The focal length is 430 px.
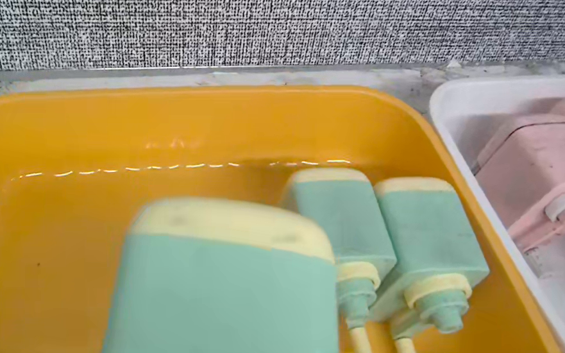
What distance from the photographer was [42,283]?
26.8 centimetres

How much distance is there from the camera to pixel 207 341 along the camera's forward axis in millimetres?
81

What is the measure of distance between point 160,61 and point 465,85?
11.74 inches

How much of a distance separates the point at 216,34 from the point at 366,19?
0.567ft

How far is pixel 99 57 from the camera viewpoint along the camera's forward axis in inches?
17.24

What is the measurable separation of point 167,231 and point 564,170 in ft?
1.05

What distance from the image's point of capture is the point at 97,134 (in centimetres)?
31.4

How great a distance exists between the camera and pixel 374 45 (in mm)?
534

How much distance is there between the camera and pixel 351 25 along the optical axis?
0.51 meters

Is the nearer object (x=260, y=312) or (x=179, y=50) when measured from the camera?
(x=260, y=312)

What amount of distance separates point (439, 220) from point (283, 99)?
138 mm

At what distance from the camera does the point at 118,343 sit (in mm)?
77

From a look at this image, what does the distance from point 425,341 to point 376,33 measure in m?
0.34

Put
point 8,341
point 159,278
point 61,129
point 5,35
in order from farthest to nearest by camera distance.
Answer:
point 5,35, point 61,129, point 8,341, point 159,278

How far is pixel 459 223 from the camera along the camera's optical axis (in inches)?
10.97

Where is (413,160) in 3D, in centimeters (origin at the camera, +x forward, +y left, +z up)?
(34.6, -9.4, 1.2)

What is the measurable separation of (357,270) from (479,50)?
0.43 metres

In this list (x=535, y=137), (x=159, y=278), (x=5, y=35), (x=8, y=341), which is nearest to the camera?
(x=159, y=278)

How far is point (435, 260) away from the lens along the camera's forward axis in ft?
0.86

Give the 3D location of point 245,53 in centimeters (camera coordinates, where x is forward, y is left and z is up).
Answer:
(48.9, 4.4, 13.1)

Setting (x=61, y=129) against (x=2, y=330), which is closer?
(x=2, y=330)

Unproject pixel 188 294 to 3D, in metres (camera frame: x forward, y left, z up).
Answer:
(0.084, 0.019, -0.022)
